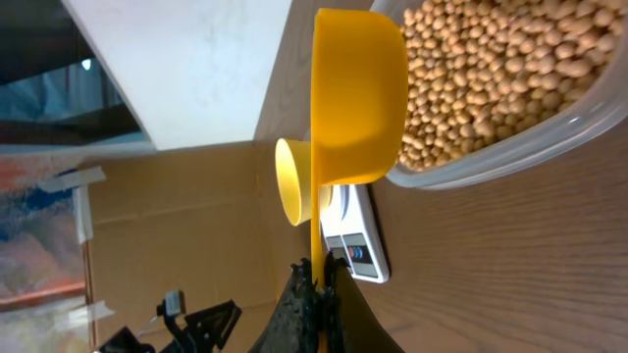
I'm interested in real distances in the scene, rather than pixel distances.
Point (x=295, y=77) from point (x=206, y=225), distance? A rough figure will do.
741 mm

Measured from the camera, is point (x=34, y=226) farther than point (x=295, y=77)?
Yes

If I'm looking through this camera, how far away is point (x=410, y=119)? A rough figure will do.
195 mm

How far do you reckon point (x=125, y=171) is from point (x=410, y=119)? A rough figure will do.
1188 mm

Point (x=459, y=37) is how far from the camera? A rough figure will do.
166 mm

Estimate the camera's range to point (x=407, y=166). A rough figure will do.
199 mm

